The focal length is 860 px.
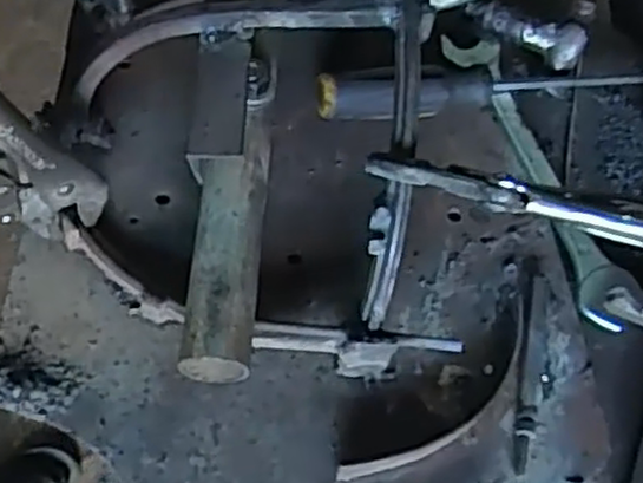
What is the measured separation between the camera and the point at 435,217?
0.482 m

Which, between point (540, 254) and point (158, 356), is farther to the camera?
point (540, 254)

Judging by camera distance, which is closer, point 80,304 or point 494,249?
point 80,304

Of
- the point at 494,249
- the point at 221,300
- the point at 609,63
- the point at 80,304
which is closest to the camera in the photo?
the point at 221,300

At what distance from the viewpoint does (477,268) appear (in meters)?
0.472

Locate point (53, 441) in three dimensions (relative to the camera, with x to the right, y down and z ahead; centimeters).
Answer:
(-37.2, 27.6, 121.2)

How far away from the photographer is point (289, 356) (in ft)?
1.411

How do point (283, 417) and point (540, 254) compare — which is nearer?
point (283, 417)

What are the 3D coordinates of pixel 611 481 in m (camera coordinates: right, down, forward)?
(0.148, 0.122, 0.446)

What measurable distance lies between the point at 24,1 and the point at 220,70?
1.426 metres

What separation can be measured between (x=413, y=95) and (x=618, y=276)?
0.178 m

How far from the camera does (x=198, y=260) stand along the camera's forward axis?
0.406m

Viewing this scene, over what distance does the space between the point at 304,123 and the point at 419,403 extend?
0.580ft

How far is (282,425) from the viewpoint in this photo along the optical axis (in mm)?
416

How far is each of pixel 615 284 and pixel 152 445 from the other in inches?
10.18

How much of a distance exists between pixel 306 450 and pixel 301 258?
103 millimetres

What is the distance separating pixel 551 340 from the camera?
0.457m

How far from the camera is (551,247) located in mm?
486

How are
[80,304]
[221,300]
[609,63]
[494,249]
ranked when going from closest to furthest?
[221,300]
[80,304]
[494,249]
[609,63]

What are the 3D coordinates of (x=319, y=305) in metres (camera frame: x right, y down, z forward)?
(-0.001, 0.033, 0.448)

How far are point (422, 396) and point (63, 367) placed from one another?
0.575 feet

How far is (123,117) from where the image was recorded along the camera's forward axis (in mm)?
489

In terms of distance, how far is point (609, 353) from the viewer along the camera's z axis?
47.9 centimetres
